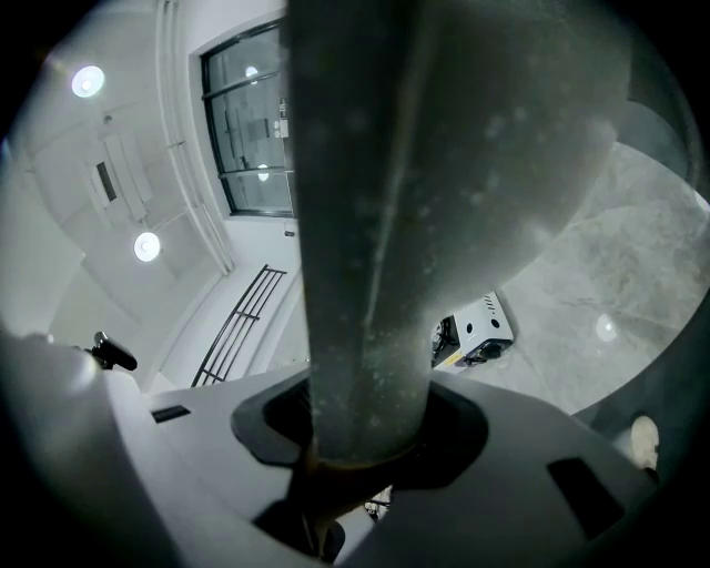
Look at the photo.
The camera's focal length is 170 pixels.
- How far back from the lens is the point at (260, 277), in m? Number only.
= 3.61
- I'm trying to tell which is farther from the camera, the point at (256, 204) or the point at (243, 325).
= point at (256, 204)
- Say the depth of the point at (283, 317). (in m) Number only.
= 2.81
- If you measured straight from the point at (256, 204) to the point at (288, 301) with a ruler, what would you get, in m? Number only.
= 2.31
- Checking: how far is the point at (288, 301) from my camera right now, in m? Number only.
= 3.04
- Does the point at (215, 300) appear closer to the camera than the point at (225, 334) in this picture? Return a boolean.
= false
